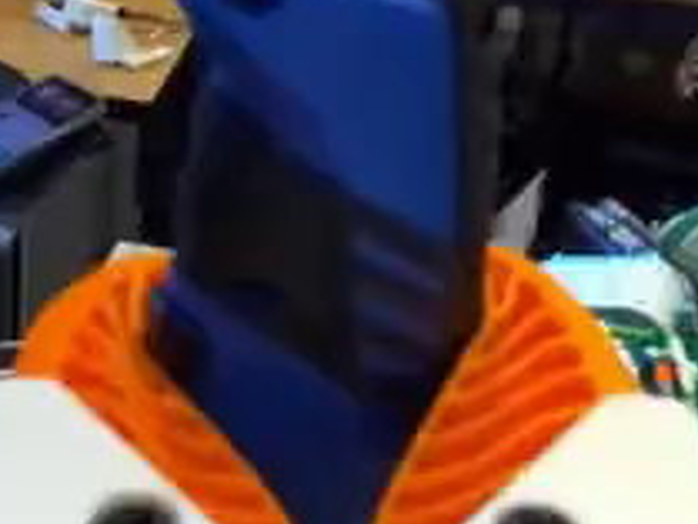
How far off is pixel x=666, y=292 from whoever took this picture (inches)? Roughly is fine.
39 in
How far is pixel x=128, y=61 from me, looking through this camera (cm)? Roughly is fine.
152 cm
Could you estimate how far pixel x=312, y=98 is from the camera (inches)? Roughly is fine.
6 in
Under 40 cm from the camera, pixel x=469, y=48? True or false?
true
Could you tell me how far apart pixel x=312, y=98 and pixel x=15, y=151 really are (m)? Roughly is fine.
0.90 m
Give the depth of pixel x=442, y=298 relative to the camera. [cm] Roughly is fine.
16 cm
